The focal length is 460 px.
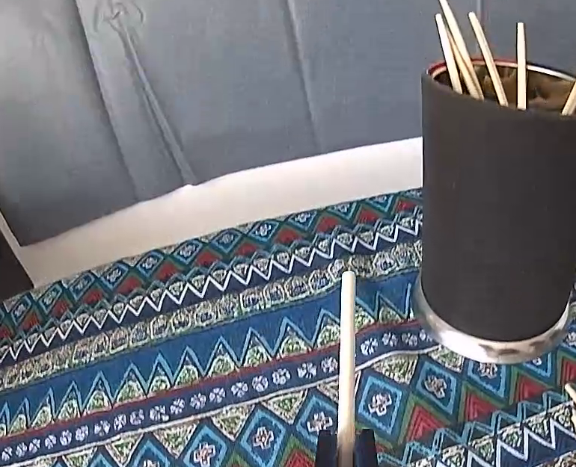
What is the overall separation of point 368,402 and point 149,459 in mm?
142

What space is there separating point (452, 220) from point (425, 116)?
0.193 ft

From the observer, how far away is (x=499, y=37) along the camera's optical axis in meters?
0.457

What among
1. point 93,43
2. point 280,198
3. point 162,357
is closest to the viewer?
point 162,357

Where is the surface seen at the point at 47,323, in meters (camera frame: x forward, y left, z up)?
(0.382, 0.226, -0.072)

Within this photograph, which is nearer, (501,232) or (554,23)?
(501,232)

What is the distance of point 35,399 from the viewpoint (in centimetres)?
31.0

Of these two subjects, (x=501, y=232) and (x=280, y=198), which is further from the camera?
(x=280, y=198)

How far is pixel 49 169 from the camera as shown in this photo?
48.3 centimetres

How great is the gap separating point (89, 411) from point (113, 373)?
35mm

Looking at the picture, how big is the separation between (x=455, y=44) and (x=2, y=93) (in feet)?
1.467

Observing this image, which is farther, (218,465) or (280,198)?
(280,198)

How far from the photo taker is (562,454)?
20.1 cm

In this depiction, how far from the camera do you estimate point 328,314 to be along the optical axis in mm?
326

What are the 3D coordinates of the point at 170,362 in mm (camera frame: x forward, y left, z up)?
(316, 87, -90)

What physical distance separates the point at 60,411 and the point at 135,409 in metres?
0.068

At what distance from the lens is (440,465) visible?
214 mm

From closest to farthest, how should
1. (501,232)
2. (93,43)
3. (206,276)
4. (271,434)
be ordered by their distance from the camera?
(501,232)
(271,434)
(206,276)
(93,43)

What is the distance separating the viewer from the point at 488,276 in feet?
0.794

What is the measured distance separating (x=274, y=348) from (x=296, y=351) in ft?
0.053

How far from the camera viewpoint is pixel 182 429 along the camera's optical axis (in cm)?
26.8

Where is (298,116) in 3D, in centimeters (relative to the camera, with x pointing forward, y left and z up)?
(49.7, -0.9, 13.0)

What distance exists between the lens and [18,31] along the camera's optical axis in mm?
390
